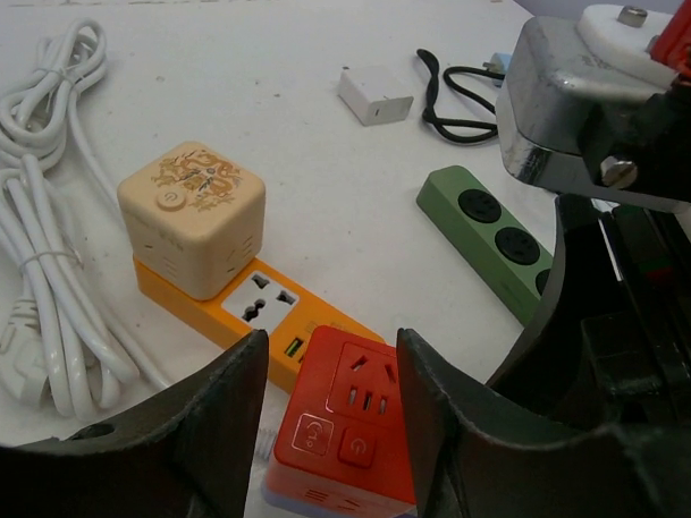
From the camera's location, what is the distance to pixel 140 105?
15.18 inches

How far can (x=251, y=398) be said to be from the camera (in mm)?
120

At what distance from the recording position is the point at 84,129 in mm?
355

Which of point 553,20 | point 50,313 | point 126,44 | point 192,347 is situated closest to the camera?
point 553,20

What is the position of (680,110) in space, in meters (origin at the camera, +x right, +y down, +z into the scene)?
(0.051, -0.023, 0.066)

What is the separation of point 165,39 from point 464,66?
0.357 m

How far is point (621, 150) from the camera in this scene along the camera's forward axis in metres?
0.071

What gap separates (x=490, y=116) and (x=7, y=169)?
1.468 ft

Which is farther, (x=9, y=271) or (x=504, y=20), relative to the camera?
(x=504, y=20)

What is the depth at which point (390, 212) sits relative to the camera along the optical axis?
37.0 cm

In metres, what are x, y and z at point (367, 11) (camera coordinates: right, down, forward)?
(0.030, -0.337, 0.601)

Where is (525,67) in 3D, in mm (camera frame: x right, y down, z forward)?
(38, -40, 91)

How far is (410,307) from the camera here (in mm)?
314

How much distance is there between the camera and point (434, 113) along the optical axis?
0.452m

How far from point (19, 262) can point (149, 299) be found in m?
0.069

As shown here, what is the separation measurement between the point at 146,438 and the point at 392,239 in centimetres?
29.6

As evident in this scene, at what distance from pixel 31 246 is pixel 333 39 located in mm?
417

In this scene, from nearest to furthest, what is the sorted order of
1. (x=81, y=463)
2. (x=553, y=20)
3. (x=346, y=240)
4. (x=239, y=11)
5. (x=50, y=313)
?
(x=81, y=463) → (x=553, y=20) → (x=50, y=313) → (x=346, y=240) → (x=239, y=11)

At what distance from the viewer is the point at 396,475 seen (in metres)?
0.157

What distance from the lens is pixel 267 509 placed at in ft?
0.722

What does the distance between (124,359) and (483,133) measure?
40.6 cm

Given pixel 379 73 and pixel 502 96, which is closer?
pixel 502 96

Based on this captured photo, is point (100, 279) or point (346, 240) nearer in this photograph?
point (100, 279)
